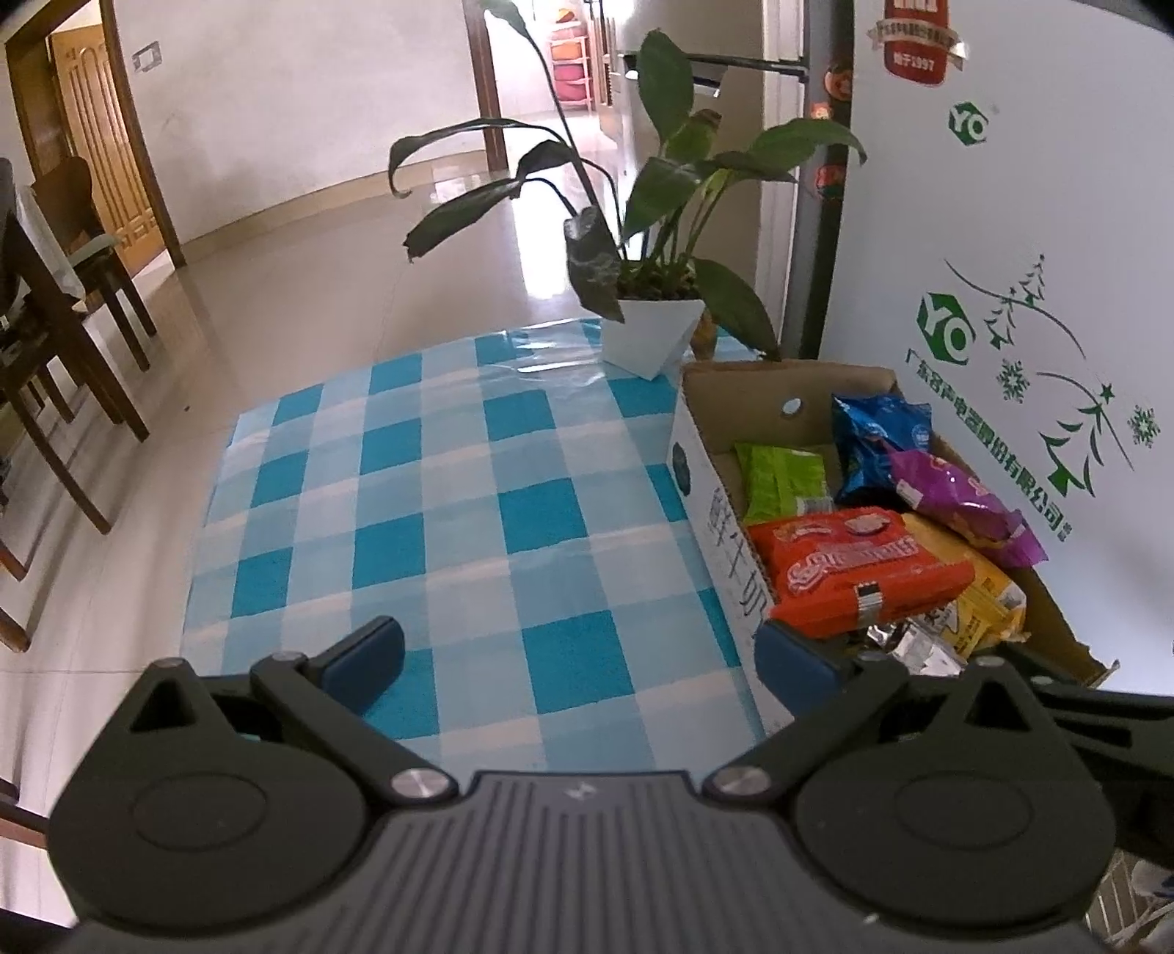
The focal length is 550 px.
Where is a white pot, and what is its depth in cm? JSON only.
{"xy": [654, 332], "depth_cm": 44.1}
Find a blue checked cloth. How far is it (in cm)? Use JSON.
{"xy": [483, 492], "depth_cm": 39.7}
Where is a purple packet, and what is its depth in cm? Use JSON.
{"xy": [931, 485], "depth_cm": 28.0}
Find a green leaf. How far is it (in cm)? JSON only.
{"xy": [666, 74], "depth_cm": 35.9}
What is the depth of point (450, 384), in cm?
49.3
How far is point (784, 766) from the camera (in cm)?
6.3
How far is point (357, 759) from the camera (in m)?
0.063
